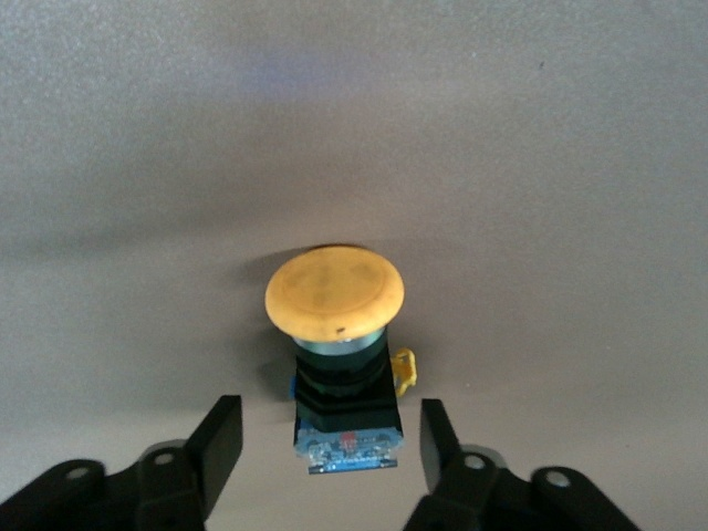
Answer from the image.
Depth of the tape measure from the viewer, in cm?

No tape measure in view, so I can't say.

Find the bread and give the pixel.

I can't tell, because I don't see any bread.

Point to the button, then give the depth in cm.

(335, 365), 12.3 centimeters

Is the spot at pixel (621, 377) more in the foreground than the spot at pixel (457, 73)?

no

